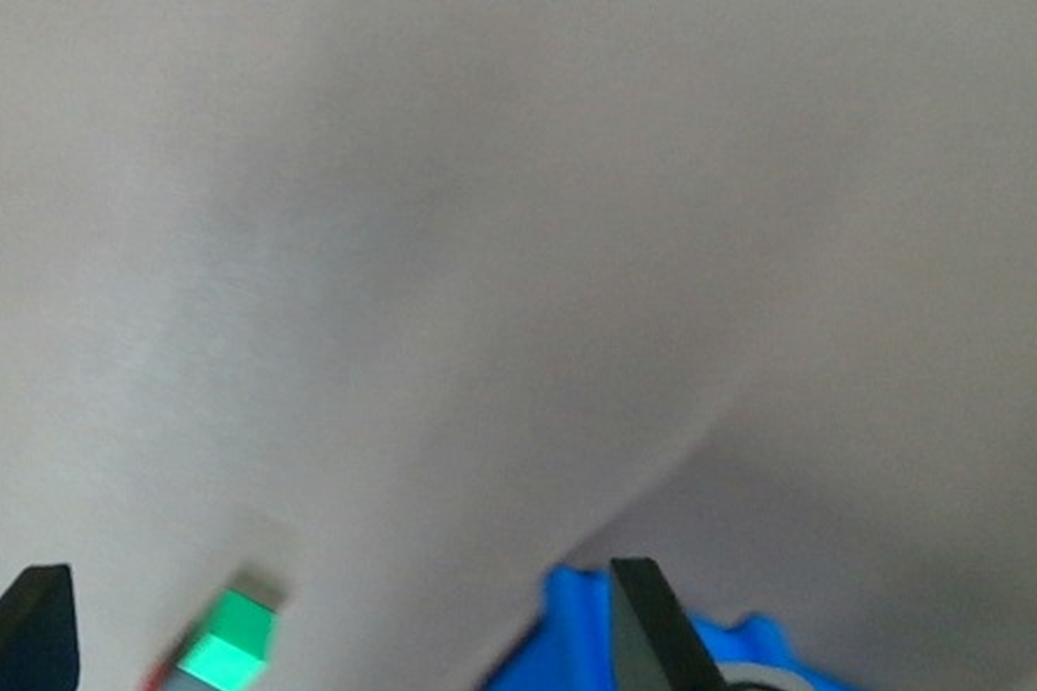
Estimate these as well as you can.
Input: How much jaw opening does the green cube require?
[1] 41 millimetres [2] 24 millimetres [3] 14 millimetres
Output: 1
